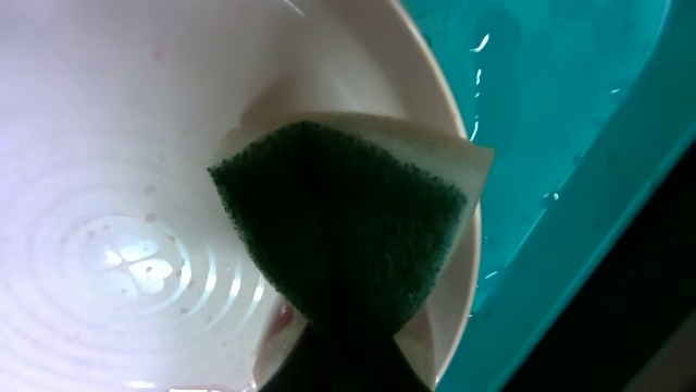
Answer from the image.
Find the distance between the surface at <70, 125> and the surface at <662, 155>.
[A] 228 millimetres
[B] 156 millimetres
B
Tell me the distance from the viewpoint to the surface at <60, 298>.
[A] 52 millimetres
[B] 101 millimetres
B
Is it the case that the surface at <222, 341> is closer to the camera than the surface at <410, 111>?
[A] No
[B] Yes
A
depth of the surface at <662, 155>
[A] 178 millimetres
[B] 96 millimetres
B
The surface at <70, 125> is how far from the camera?
[A] 134 millimetres
[B] 86 millimetres
B
How far are the surface at <222, 341> and the surface at <60, 298> from each other?
[A] 24 millimetres
[B] 48 millimetres
B
I need the actual distance from the surface at <410, 111> to the surface at <654, 187>, not the on-screen one.
[A] 42 millimetres
[B] 71 millimetres
B
